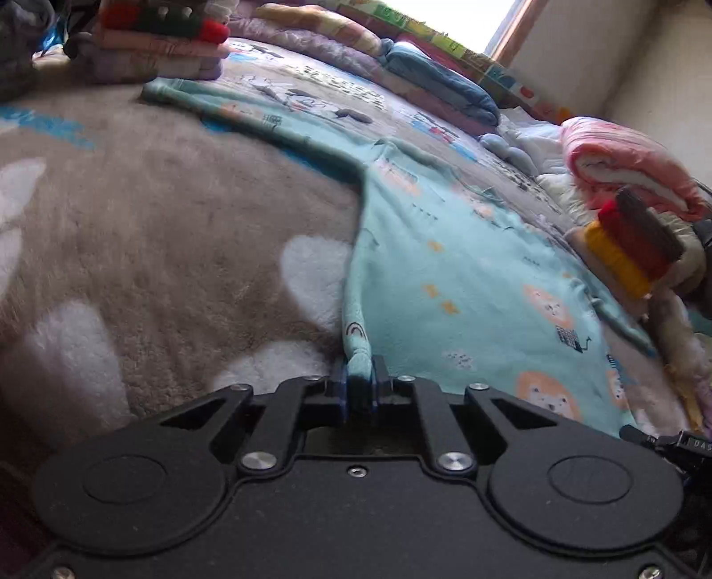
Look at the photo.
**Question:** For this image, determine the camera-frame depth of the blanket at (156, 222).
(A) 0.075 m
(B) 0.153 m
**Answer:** B

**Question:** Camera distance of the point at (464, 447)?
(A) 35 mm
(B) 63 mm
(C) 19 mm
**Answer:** B

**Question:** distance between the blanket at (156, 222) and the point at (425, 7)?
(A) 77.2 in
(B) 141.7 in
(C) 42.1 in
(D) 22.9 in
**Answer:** A

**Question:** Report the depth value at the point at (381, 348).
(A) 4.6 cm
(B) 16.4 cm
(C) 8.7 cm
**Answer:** B

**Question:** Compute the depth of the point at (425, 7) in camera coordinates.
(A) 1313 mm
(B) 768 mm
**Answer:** A

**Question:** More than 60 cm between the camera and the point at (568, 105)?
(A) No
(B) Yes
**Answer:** B

